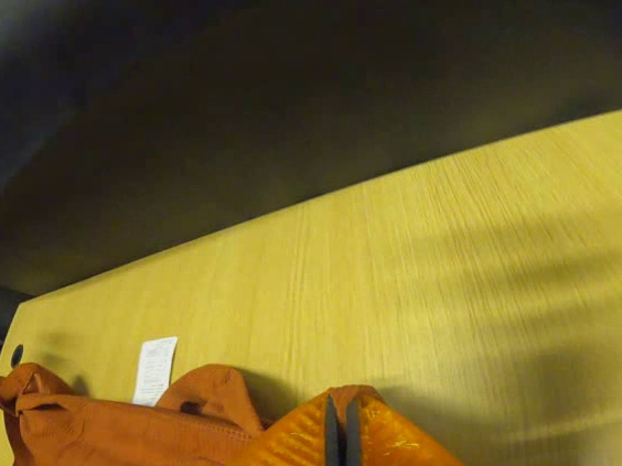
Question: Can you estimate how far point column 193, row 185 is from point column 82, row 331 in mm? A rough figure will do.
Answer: Roughly 261mm in a straight line.

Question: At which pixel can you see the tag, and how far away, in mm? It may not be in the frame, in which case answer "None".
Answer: column 156, row 370, 260mm

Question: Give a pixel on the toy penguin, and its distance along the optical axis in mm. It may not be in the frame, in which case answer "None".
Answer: None

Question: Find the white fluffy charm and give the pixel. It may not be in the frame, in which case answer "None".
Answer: None

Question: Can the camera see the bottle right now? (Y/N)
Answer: N

